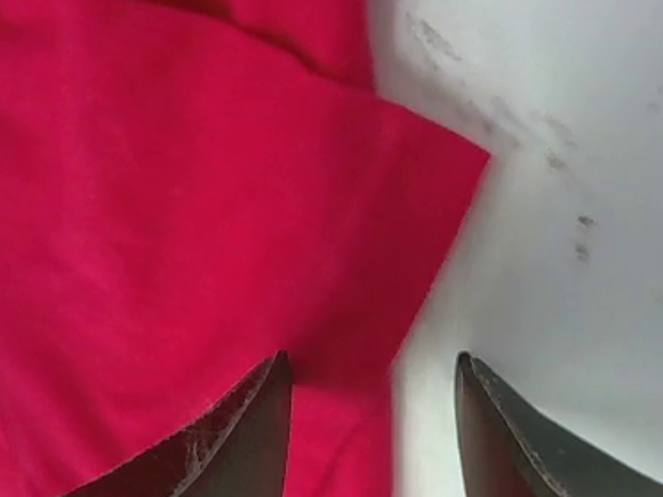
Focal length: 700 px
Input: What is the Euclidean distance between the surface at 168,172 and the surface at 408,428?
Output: 3.2 inches.
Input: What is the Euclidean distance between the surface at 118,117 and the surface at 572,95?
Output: 3.9 inches.
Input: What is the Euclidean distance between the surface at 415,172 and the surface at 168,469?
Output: 3.0 inches.
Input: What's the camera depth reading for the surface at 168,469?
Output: 3.5 inches.
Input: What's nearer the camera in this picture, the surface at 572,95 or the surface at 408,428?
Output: The surface at 572,95.
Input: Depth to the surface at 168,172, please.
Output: 6.5 inches.
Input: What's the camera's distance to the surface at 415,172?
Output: 5.4 inches.
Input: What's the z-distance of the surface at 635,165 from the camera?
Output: 4.7 inches.
